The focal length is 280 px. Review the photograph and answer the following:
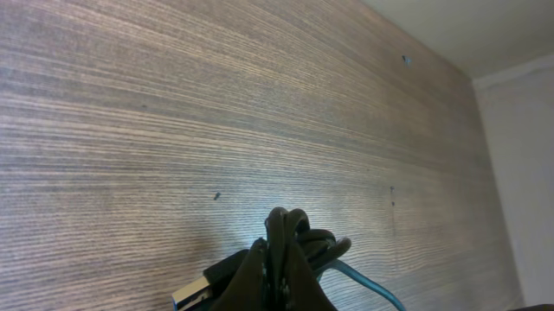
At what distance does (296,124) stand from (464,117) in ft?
1.637

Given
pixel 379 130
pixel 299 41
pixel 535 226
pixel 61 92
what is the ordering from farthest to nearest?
pixel 535 226
pixel 379 130
pixel 299 41
pixel 61 92

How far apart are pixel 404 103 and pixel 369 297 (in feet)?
0.948

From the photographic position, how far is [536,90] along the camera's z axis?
60.0cm

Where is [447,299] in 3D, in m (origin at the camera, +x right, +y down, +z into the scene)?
(0.241, 0.203, 0.392)

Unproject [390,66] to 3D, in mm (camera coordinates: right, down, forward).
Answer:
(174, -137, 428)

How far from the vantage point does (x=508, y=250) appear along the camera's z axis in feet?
1.954

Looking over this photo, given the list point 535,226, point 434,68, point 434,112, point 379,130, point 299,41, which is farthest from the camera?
point 535,226

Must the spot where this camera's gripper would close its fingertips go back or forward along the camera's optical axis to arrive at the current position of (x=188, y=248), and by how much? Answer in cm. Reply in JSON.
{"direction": "forward", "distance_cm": 9.3}

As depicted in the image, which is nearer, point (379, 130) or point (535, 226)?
point (379, 130)

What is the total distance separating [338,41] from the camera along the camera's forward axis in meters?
0.354

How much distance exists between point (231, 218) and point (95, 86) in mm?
126

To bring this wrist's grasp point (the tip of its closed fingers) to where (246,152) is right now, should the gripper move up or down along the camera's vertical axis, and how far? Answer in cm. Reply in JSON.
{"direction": "up", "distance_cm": 3.7}

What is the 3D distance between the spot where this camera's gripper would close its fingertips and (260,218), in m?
0.135

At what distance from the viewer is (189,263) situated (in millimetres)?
186

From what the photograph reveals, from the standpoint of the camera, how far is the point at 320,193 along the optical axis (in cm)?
27.8

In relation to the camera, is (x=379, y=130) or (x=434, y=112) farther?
(x=434, y=112)

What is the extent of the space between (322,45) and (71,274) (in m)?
0.313

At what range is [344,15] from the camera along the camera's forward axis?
0.374 meters

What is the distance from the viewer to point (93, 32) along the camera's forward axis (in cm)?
17.9

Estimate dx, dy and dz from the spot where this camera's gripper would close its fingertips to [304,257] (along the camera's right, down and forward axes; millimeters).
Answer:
(9, -5, -15)

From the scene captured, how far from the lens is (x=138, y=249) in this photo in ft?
0.556

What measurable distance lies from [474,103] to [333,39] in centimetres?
51.3

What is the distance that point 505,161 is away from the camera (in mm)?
630

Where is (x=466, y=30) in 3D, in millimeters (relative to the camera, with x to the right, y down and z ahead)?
(346, -231, 509)

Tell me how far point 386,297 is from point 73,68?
34.6cm

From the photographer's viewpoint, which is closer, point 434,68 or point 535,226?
point 434,68
